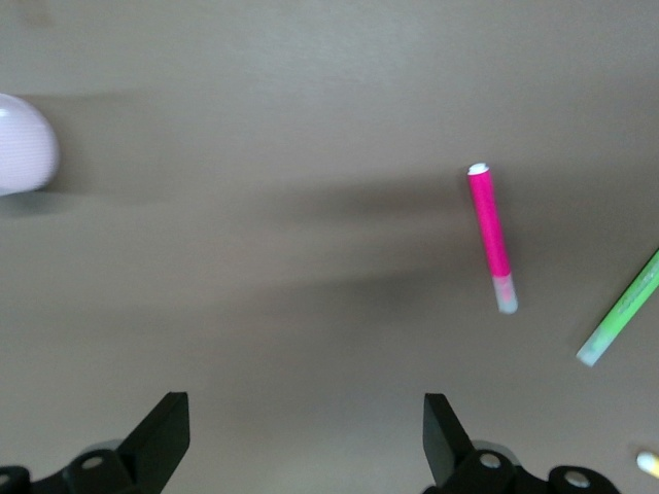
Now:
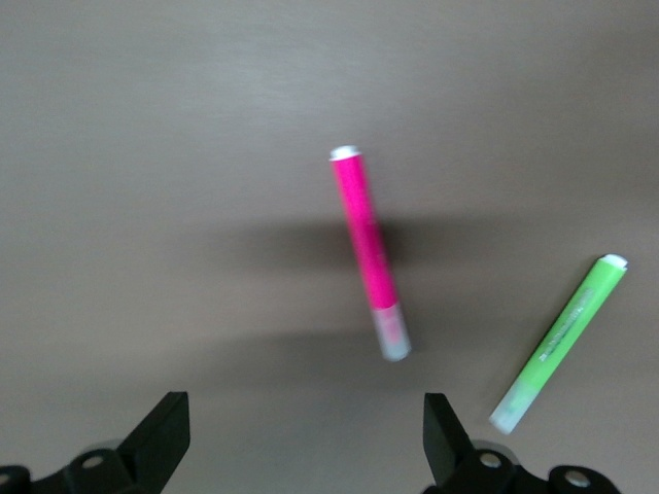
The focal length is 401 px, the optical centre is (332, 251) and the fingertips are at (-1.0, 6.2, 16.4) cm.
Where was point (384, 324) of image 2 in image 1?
[501, 288]
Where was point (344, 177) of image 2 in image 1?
[478, 189]
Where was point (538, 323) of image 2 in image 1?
[626, 272]
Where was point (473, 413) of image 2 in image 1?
[563, 351]
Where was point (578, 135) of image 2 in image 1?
out of view
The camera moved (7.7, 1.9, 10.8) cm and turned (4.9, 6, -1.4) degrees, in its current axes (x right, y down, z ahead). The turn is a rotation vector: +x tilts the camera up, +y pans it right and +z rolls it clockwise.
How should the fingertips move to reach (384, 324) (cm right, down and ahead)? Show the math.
Match in image 1: (501, 288)
Lens distortion: small
With the camera's turn undone = (501, 288) rotated by (-4.9, -6, 1.4) degrees = (454, 324)
Parallax in x = 454 - 384 = 70 px
Pixels from centre = 454 - 332 = 122 px
Depth = (focal length * move right - pixels from centre * move ahead) / parallax = (401 * 7.7 - 122 * 10.8) / 70 = (3087.7 - 1317.6) / 70 = 1770.1 / 70 = 25.3 cm
Right of the camera = (x - centre x) * depth / focal length = (384 - 332) * 25.3 / 401 = 3.3 cm
Down from the camera = (y - centre y) * depth / focal length = (324 - 251) * 25.3 / 401 = 4.6 cm
From the fingertips = (right, down, depth) - fingertips = (3.3, 4.6, 25.3) - (-1.0, 6.2, 16.4) = (4.3, -1.6, 8.9) cm
Is that point where the fingertips would close? no
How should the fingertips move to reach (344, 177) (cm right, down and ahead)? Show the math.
Match in image 1: (478, 189)
Lens distortion: small
With the camera's turn undone = (478, 189) rotated by (-4.9, -6, 1.4) degrees = (432, 228)
Parallax in x = 432 - 344 = 88 px
Pixels from centre = 432 - 332 = 100 px
Depth = (focal length * move right - pixels from centre * move ahead) / parallax = (401 * 7.7 - 100 * 10.8) / 88 = (3087.7 - 1080) / 88 = 2007.7 / 88 = 22.8 cm
Right of the camera = (x - centre x) * depth / focal length = (344 - 332) * 22.8 / 401 = 0.7 cm
Down from the camera = (y - centre y) * depth / focal length = (177 - 251) * 22.8 / 401 = -4.2 cm
From the fingertips = (right, down, depth) - fingertips = (0.7, -4.2, 22.8) - (-1.0, 6.2, 16.4) = (1.7, -10.4, 6.4) cm
Is that point where the fingertips would close? no
